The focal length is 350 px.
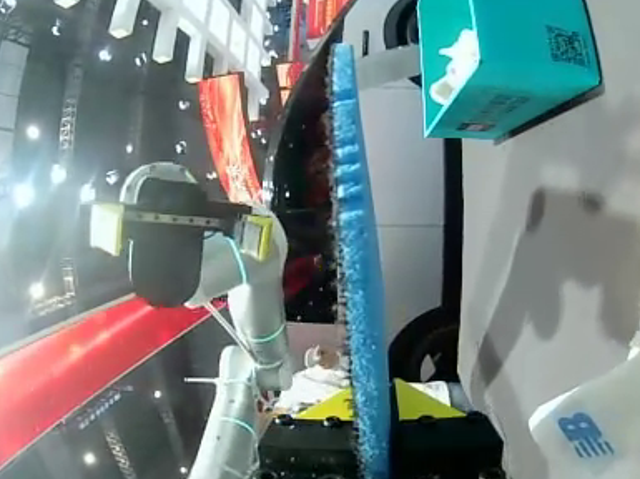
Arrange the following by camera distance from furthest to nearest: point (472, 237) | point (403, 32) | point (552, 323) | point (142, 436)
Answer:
1. point (142, 436)
2. point (403, 32)
3. point (472, 237)
4. point (552, 323)

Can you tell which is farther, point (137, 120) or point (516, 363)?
point (137, 120)

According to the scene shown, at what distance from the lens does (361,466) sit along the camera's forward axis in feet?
0.20

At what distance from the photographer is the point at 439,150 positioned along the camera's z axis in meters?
2.41

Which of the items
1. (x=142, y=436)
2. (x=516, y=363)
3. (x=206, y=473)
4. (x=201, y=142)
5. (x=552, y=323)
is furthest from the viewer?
(x=201, y=142)

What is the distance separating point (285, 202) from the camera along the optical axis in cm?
275.7

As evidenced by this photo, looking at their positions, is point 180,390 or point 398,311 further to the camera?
point 180,390

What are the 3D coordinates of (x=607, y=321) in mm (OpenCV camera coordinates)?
(281, 81, 256)

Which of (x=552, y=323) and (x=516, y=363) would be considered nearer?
(x=552, y=323)

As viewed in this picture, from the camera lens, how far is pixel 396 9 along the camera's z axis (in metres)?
2.33

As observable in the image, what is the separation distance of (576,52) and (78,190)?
19.060 feet

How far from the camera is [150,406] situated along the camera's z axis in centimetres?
514.0

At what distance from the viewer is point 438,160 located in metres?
2.41

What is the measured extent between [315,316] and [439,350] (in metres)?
1.03

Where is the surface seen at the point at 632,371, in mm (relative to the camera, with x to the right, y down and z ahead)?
(133, 58, 99)

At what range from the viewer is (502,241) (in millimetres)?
584

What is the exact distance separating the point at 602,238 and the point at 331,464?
0.35 m

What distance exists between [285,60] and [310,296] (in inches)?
208.30

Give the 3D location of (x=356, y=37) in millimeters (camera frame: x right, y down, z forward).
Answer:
(227, -1592, 2448)

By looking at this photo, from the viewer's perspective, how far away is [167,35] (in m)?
5.46

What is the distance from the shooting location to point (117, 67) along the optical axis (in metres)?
4.83

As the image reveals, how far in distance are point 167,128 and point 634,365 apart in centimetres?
696.8

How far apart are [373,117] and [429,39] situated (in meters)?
1.92
